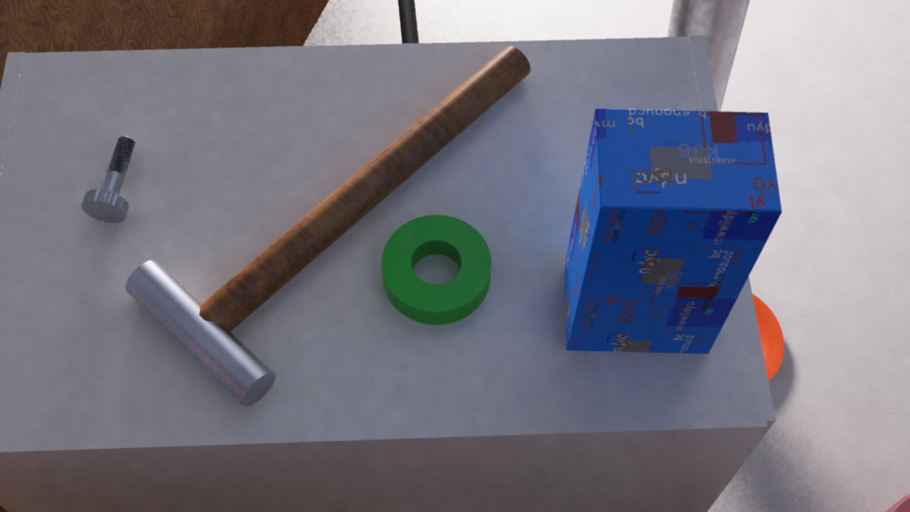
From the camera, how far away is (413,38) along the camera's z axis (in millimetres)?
1394

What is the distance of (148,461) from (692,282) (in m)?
0.347

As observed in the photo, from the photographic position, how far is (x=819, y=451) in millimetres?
1270

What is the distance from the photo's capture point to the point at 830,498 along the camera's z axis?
1.244m

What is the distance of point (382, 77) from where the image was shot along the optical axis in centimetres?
79.3

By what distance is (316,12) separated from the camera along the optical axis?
184.5cm

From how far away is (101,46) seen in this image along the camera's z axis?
124.5 cm

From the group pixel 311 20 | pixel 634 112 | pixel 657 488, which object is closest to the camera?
pixel 634 112

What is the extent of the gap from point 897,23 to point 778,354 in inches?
22.71

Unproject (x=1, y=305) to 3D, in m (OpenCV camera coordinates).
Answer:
(-0.289, 0.031, 0.703)

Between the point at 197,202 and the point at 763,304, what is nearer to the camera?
the point at 197,202

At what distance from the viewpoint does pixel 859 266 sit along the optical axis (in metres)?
1.387

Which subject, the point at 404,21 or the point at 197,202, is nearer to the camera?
the point at 197,202

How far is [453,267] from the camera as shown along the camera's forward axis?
0.719 m

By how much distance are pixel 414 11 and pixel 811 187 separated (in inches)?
22.21

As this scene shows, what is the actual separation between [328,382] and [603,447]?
0.176 metres

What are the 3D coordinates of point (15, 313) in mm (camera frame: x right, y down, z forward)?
(-278, 37, 700)
